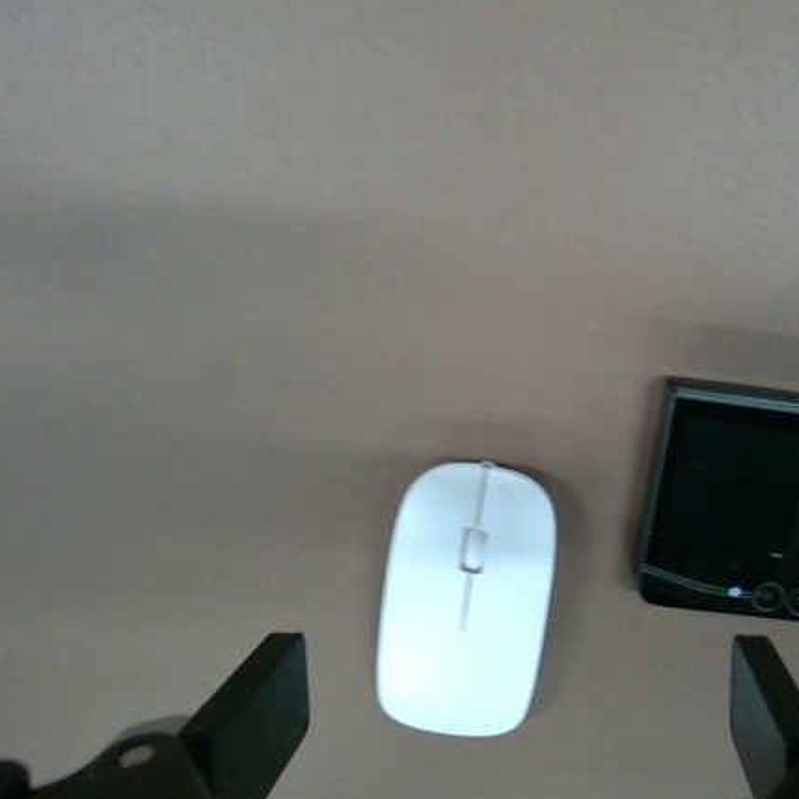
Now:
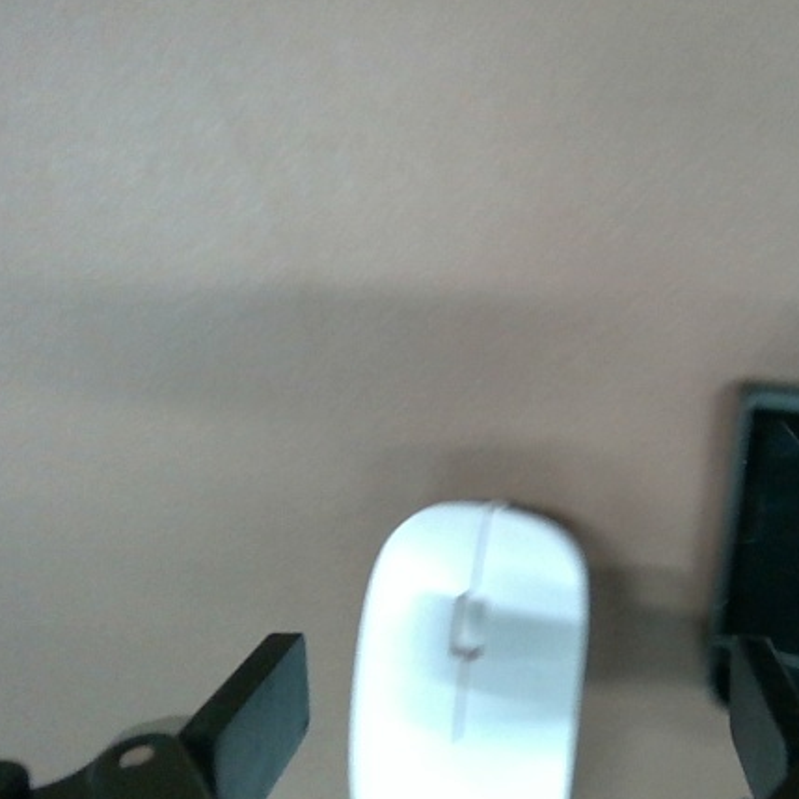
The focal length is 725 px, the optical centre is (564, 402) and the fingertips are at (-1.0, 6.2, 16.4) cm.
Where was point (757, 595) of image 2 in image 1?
[671, 529]
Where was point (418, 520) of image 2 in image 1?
[433, 474]
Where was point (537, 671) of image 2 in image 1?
[521, 583]
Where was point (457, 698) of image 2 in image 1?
[463, 601]
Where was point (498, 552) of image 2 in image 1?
[494, 498]
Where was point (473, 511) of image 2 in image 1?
[474, 468]
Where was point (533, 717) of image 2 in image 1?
[518, 615]
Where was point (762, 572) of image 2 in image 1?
[676, 512]
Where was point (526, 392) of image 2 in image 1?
[512, 381]
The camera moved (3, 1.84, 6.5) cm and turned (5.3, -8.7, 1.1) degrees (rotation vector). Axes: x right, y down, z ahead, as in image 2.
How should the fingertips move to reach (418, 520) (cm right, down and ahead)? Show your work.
In image 1: (433, 474)
Lens distortion: small
Without the rotation = (433, 474) rotated by (-5.3, 8.7, -1.1) degrees = (546, 542)
Parallax in x = 546 - 418 = 128 px
Pixels from centre = 546 - 564 = -18 px
Depth = (focal length · move right - pixels from centre · move ahead) / parallax = (725 · 3 - (-18) · 6.5) / 128 = (2175 - (-117)) / 128 = 2292 / 128 = 17.9 cm
Right of the camera = (x - centre x) · depth / focal length = (418 - 564) · 17.9 / 725 = -3.6 cm
Down from the camera = (y - centre y) · depth / focal length = (520 - 402) · 17.9 / 725 = 2.9 cm
Offset = (right, down, depth) - fingertips = (-3.6, 2.9, 17.9) - (-1.0, 6.2, 16.4) = (-2.6, -3.3, 1.5) cm
Would the fingertips close on that exact spot? no
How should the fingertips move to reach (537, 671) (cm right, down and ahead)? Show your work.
In image 1: (521, 583)
Lens distortion: small
Without the rotation = (521, 583) rotated by (-5.3, 8.7, -1.1) degrees = (636, 657)
Parallax in x = 636 - 537 = 99 px
Pixels from centre = 636 - 564 = 72 px
Depth = (focal length · move right - pixels from centre · move ahead) / parallax = (725 · 3 - 72 · 6.5) / 99 = (2175 - 468) / 99 = 1707 / 99 = 17.2 cm
Right of the camera = (x - centre x) · depth / focal length = (537 - 564) · 17.2 / 725 = -0.6 cm
Down from the camera = (y - centre y) · depth / focal length = (671 - 402) · 17.2 / 725 = 6.4 cm
Offset = (right, down, depth) - fingertips = (-0.6, 6.4, 17.2) - (-1.0, 6.2, 16.4) = (0.4, 0.2, 0.8) cm
Would the fingertips close on that exact spot? maybe
